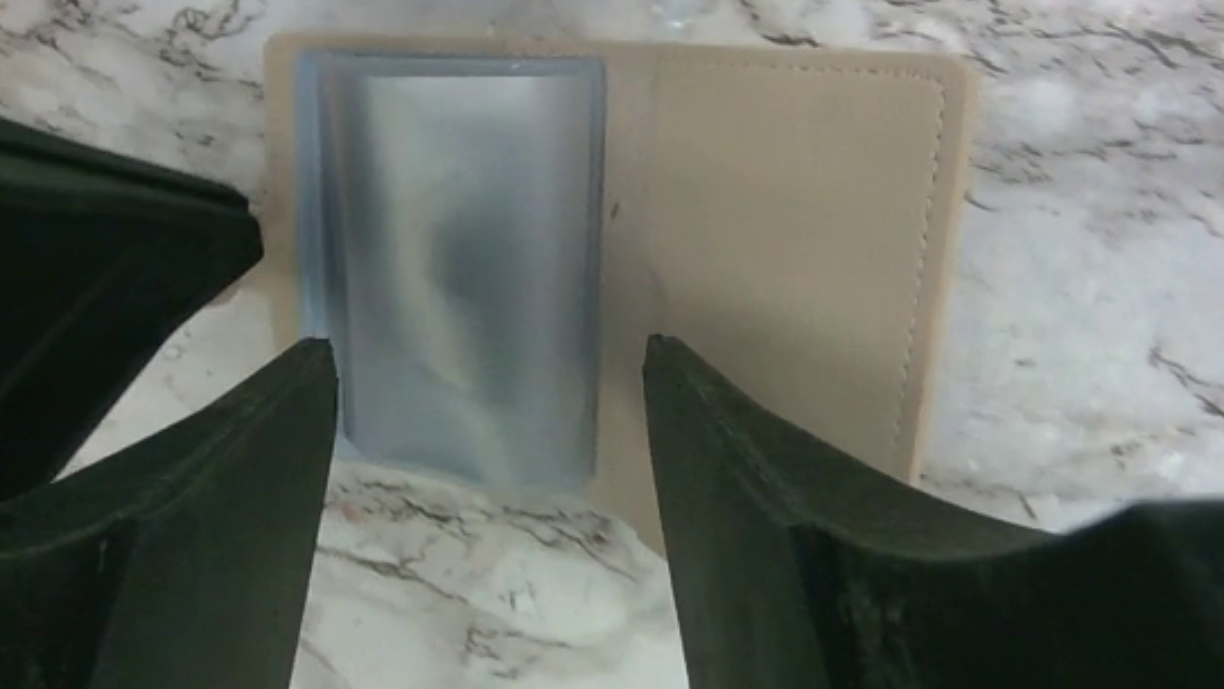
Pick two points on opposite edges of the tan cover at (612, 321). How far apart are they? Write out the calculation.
Actual span ≈ 10.6 cm
Edges: (607, 510), (620, 45)
Span in pixels = √((620 - 607)² + (510 - 45)²) = 465 px
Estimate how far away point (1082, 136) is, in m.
0.16
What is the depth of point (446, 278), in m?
0.19
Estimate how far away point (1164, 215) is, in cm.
16.2
